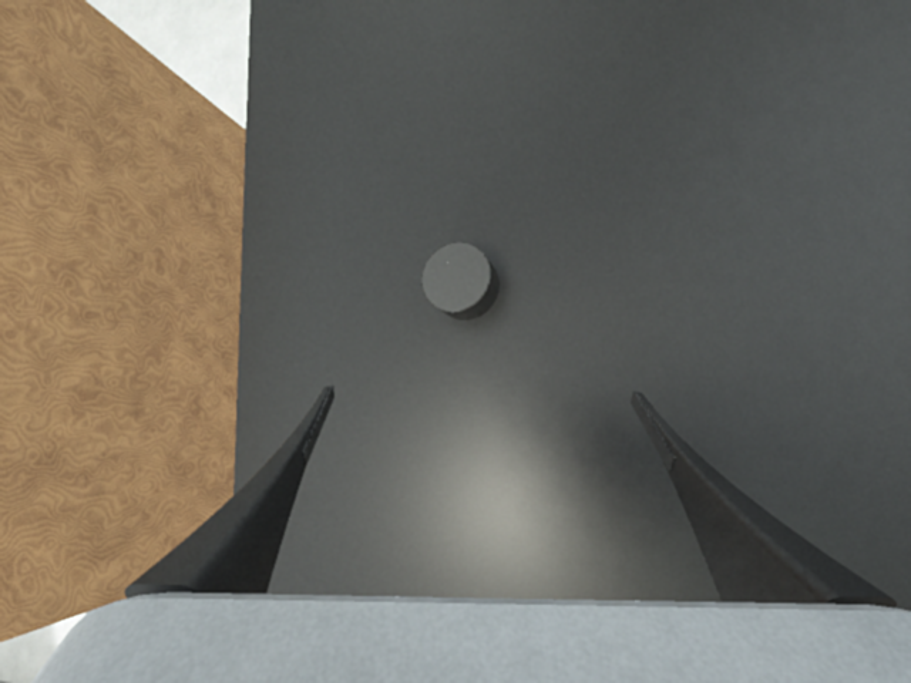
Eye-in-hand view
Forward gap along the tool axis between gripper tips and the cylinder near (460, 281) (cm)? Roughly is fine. 13
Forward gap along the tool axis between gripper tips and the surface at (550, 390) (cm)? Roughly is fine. 10
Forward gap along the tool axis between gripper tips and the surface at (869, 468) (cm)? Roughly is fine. 4
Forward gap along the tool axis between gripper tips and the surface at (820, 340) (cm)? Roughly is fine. 8
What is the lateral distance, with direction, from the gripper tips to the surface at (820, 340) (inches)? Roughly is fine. 7 to the right
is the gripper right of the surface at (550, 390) nope
